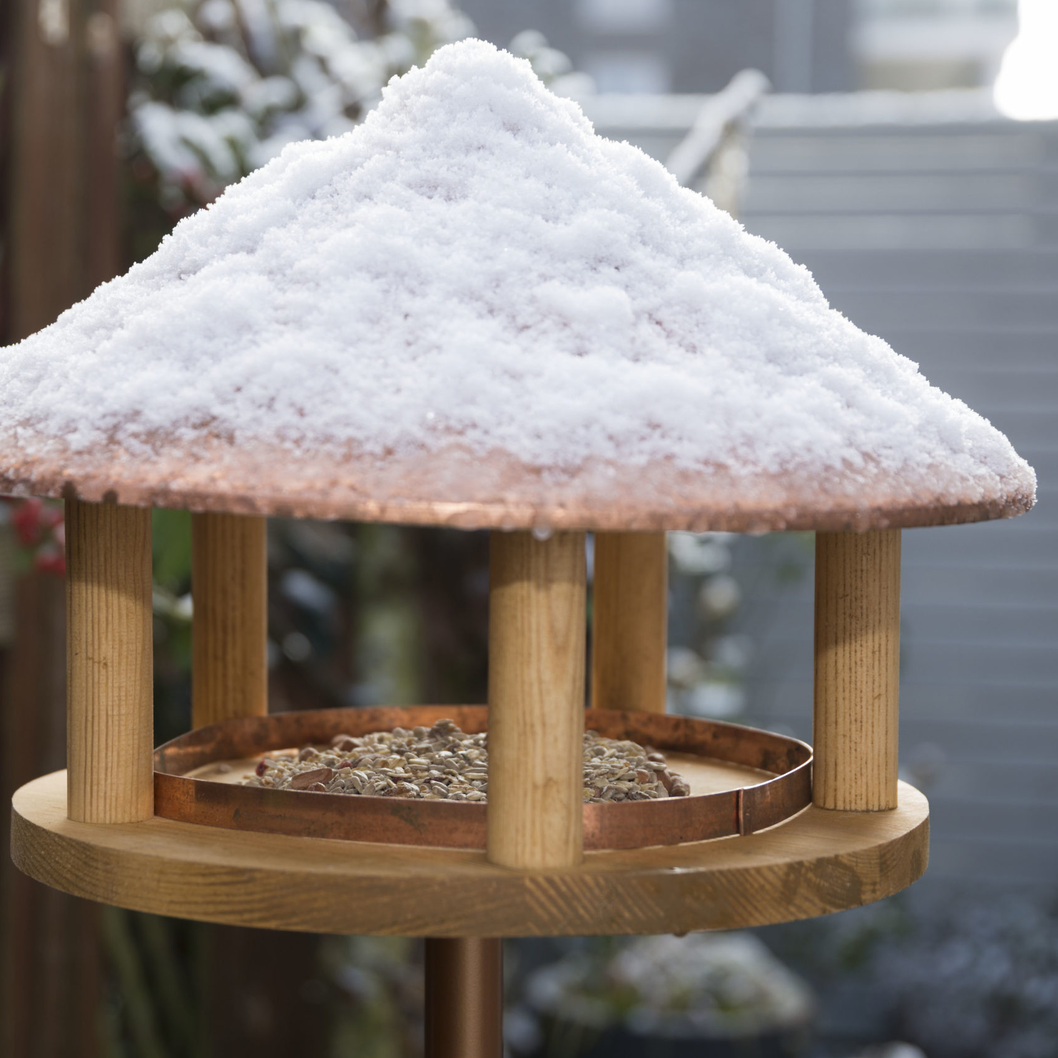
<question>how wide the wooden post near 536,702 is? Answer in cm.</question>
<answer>I'd say 3.3 cm.</answer>
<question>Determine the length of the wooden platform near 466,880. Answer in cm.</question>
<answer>About 33.4 cm.</answer>
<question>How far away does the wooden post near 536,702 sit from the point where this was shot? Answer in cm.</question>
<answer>Estimated at 83.2 cm.</answer>
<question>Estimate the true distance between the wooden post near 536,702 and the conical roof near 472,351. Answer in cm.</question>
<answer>About 13.4 cm.</answer>
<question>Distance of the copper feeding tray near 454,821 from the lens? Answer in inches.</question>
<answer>The copper feeding tray near 454,821 sits about 34.0 in away.</answer>
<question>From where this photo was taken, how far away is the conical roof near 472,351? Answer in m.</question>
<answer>It's about 0.798 m away.</answer>
